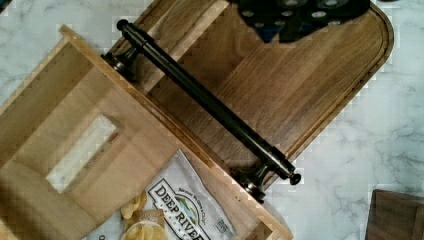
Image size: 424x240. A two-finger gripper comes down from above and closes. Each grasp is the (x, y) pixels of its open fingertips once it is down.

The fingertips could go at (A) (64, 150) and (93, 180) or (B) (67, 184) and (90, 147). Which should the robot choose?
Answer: A

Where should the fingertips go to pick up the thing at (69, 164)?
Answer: [[68, 148], [96, 174]]

